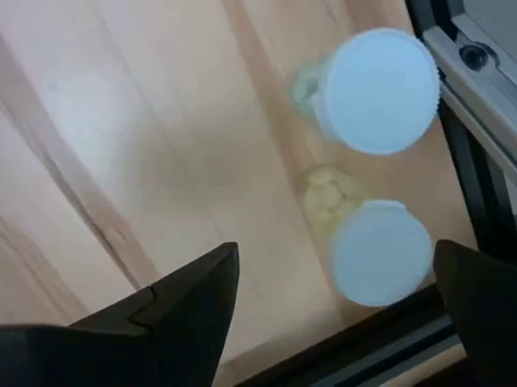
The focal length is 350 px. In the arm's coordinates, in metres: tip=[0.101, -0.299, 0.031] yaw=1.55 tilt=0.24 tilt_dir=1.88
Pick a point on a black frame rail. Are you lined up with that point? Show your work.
Black frame rail: at (463, 161)
Spot straight below the gripper: (337, 257)
Gap right in the image: about 0.067 m
Gap up in the image: about 0.022 m
Image right, in the arm's axes = (cos(yaw), sin(yaw)) = (cos(1.55), sin(1.55)) = (0.021, 1.000)
Image up, in the arm's axes = (-sin(yaw), cos(yaw)) = (-1.000, 0.021)
Move = gap right * image right + gap up * image up = 0.067 * (0.021, 1.000) + 0.022 * (-1.000, 0.021) = (-0.021, 0.067) m
New position = tip + move = (0.101, -0.299) + (-0.021, 0.067) = (0.080, -0.232) m
Length of the move = sqrt((-0.021)^2 + 0.067^2) = 0.070 m
Lined up (within 0.02 m)? 0.070 >= 0.02, so no
